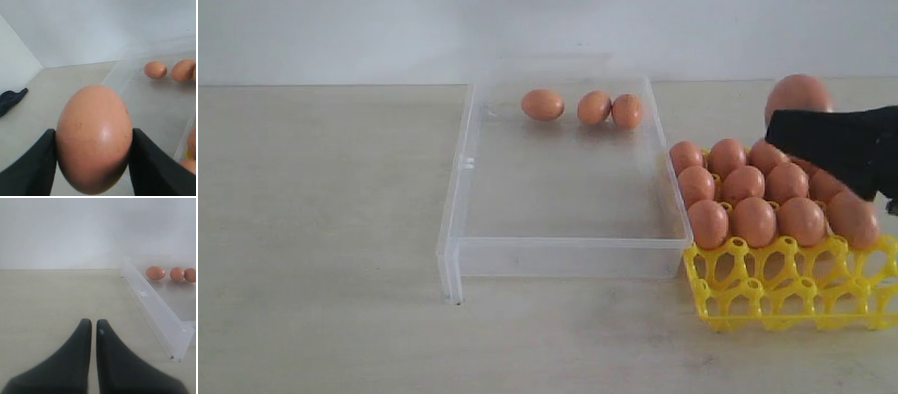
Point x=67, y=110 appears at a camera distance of 0.105 metres.
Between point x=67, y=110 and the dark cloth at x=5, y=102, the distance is 0.872 metres.
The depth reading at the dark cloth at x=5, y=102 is 0.884 metres.
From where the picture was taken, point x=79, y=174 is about 0.094 metres away.
